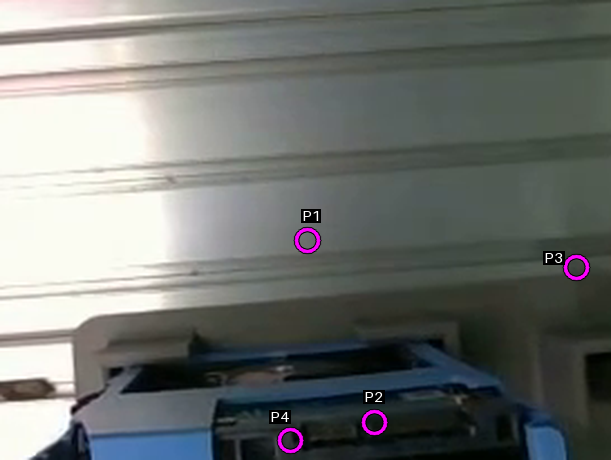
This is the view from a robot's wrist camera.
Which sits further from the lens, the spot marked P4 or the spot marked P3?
spot marked P3
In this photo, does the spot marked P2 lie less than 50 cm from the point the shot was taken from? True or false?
true
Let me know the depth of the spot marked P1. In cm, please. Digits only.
35.2
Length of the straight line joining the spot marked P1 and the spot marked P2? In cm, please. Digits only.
15.8
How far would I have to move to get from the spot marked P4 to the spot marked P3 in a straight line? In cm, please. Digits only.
19.9
